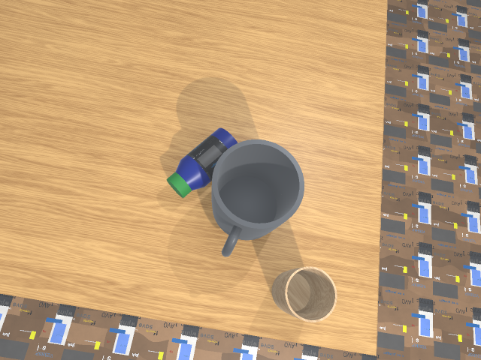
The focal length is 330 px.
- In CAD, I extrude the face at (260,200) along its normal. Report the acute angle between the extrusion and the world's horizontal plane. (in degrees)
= 90
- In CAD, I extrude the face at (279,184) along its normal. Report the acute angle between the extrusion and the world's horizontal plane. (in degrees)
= 1
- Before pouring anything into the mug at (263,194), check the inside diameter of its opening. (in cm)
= 8.0
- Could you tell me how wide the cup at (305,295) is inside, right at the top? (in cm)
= 4.7
